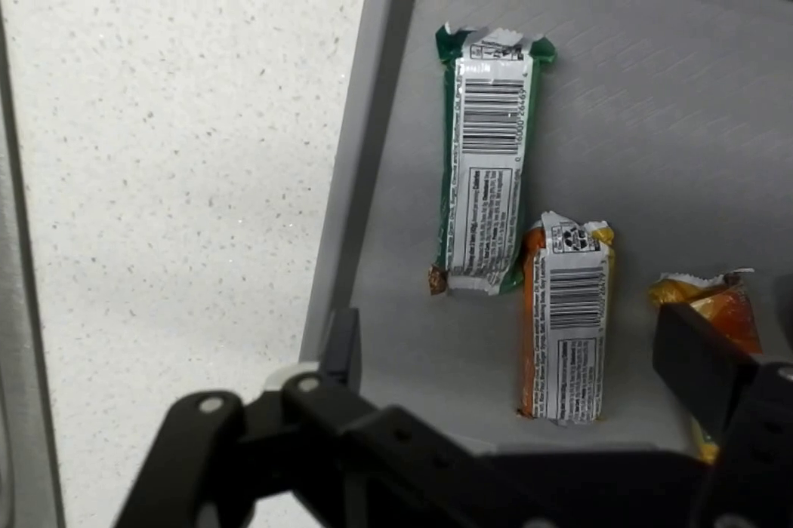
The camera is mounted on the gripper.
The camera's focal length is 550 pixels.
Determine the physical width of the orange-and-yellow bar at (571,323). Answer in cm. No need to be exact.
~4 cm
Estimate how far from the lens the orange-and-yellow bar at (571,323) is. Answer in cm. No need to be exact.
~27 cm
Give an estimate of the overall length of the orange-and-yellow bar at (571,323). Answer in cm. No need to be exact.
~11 cm
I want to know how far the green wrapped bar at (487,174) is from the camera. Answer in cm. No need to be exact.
~26 cm
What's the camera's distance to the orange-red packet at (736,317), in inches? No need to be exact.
~10 in
